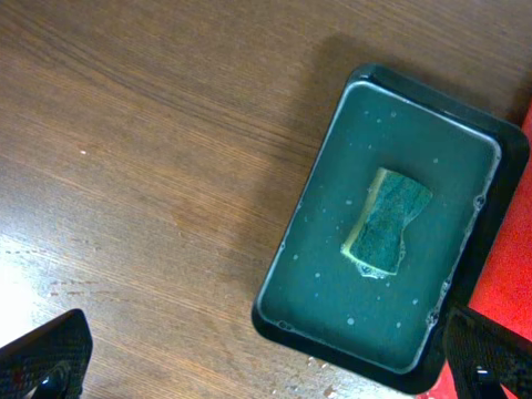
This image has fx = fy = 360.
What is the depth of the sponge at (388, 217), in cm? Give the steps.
Actual size ≈ 10.4 cm
Endpoints: (362, 274), (407, 177)
Apparent size = √((407 − 362)² + (274 − 177)²) = 107 px
Distance = focal length × actual size / apparent size = 360 × 10.4 / 107 = 35.0 cm
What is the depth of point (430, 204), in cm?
36.4
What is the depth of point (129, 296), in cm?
35.3
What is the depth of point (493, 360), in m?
0.075
